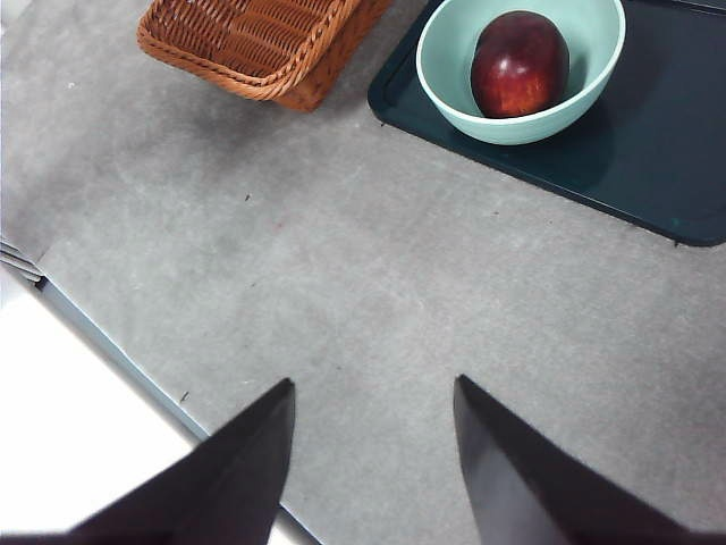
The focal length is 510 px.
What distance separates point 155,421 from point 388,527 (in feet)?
0.60

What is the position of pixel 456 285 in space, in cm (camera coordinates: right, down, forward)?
(5.4, 0.9, 32.4)

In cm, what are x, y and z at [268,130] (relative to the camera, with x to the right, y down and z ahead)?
(-8.7, -11.8, 42.8)

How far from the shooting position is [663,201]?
0.972ft

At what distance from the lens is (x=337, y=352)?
13.19 inches

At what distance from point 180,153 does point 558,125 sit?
12.50 inches

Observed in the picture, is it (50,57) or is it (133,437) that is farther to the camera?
(50,57)

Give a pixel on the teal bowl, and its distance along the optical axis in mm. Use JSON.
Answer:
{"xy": [448, 85], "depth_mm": 337}

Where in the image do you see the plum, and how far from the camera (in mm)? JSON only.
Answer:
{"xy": [520, 65], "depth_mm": 297}

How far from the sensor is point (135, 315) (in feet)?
1.33

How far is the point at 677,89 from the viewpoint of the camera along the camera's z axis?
0.32 meters

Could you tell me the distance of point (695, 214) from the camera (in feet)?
0.94

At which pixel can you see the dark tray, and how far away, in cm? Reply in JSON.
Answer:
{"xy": [647, 170], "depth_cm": 30.6}

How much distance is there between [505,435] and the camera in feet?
0.30

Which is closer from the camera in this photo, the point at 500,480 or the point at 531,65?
the point at 500,480

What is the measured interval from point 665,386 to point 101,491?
0.36m

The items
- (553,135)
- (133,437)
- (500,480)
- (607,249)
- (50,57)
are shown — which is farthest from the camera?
(50,57)

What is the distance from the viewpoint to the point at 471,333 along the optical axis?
31.0 cm

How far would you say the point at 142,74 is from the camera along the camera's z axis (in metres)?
0.51

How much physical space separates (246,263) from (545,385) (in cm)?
22.6
